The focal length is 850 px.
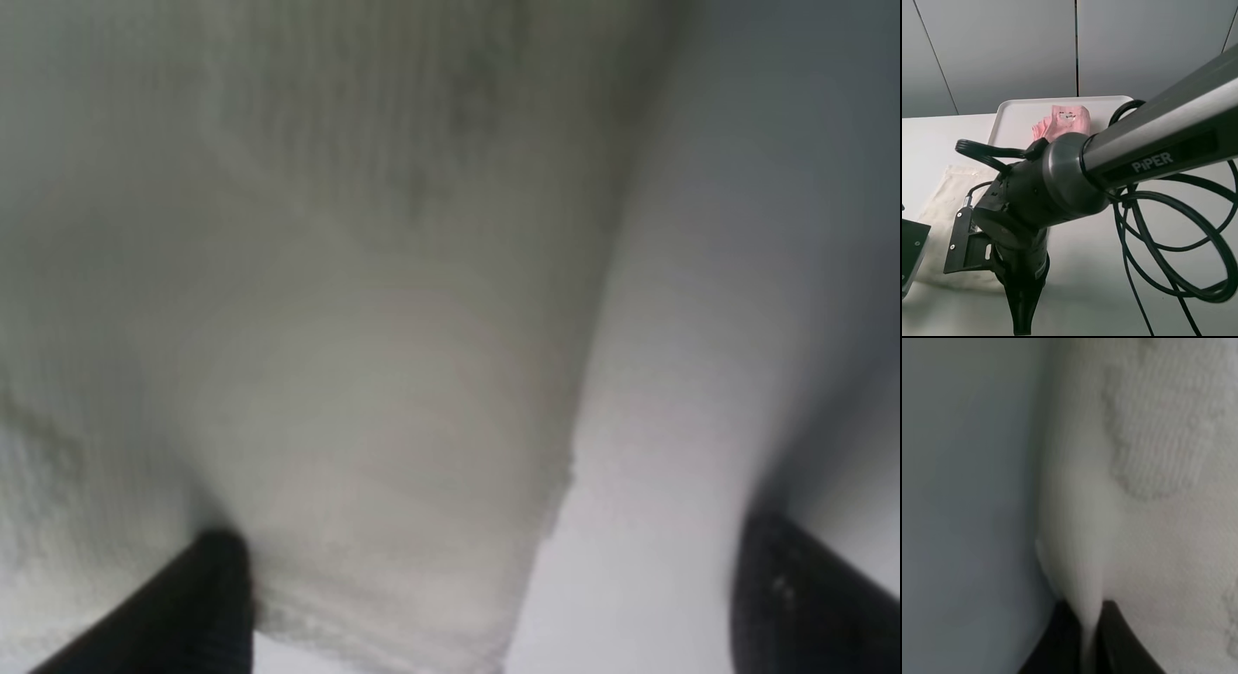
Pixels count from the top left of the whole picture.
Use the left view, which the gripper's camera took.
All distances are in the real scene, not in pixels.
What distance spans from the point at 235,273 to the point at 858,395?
7.4cm

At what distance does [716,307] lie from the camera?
9.5 cm

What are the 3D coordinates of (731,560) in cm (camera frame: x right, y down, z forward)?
(3.7, 3.0, 11.3)

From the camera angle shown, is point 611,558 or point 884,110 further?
point 611,558

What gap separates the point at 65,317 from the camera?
0.331 feet

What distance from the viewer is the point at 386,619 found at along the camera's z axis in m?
0.120

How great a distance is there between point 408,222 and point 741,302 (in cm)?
3.8

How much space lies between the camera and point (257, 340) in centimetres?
10.1

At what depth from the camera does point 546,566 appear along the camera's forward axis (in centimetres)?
11.3

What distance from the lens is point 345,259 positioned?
0.095 m

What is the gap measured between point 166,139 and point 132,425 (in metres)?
0.038

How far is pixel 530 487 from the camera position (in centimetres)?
10.8

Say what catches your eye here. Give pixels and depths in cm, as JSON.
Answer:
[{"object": "cream towel", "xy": [353, 395], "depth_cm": 10.3}]

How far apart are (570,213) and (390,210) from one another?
0.064 ft

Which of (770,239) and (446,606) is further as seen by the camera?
(446,606)

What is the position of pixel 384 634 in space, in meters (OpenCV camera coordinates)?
(-0.009, 0.043, 0.122)

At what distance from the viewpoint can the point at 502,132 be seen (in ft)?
0.289
